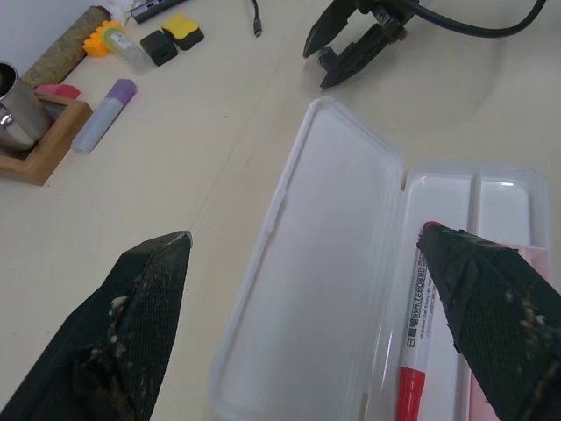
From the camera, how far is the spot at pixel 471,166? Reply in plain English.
The camera is separated from the spot at pixel 471,166 by 10.3 inches.
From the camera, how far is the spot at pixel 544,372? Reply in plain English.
The camera is separated from the spot at pixel 544,372 by 2.3 inches.
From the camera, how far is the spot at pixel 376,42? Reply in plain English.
The camera is separated from the spot at pixel 376,42 by 12.3 inches.
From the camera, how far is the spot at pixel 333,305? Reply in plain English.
The camera is separated from the spot at pixel 333,305 by 8.1 inches.
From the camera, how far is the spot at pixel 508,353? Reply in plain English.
The camera is separated from the spot at pixel 508,353 by 2.6 inches.
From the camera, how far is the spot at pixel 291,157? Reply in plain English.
The camera is separated from the spot at pixel 291,157 by 8.0 inches.
